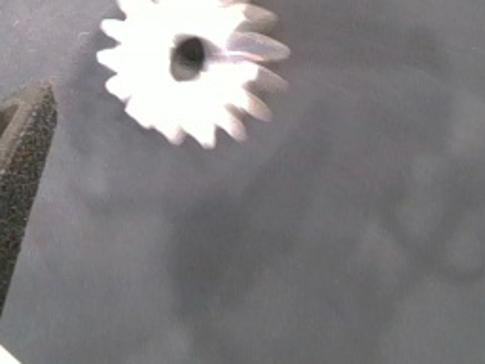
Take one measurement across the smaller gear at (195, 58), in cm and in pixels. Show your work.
Physical span ≈ 4.8 cm
Endpoints: (117, 19), (262, 92)
Span in the image = √((262 - 117)² + (92 - 19)²) = 162 px
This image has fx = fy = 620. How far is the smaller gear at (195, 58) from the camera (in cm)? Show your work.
Depth = focal length × physical span / span in the image = 620 × 4.8 / 162 = 18.4 cm
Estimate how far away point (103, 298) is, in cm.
24.3
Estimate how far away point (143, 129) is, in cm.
21.9
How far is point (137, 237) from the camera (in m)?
0.234
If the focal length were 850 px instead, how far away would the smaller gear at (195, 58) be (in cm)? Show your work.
Depth = focal length × physical span / span in the image = 850 × 4.8 / 162 = 25.2 cm
